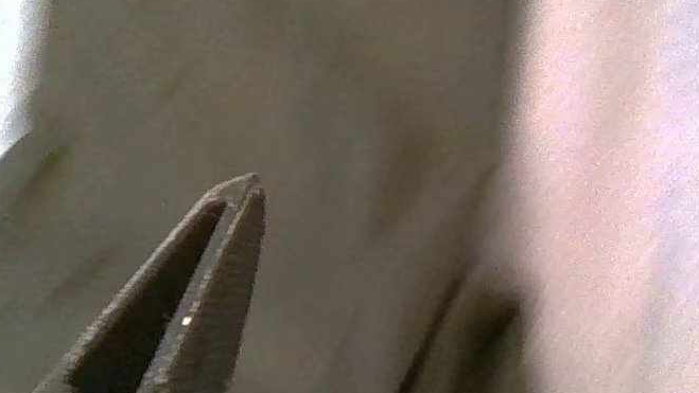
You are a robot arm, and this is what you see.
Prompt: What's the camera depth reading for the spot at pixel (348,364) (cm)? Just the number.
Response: 20.2

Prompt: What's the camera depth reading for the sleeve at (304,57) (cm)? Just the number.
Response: 23.1

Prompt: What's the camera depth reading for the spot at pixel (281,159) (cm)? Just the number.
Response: 22.6

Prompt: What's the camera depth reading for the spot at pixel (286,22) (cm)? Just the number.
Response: 23.6

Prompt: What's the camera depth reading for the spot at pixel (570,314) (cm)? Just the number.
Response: 19.1

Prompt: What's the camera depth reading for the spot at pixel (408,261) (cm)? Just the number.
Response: 20.4

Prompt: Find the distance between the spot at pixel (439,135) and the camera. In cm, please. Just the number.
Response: 21.2

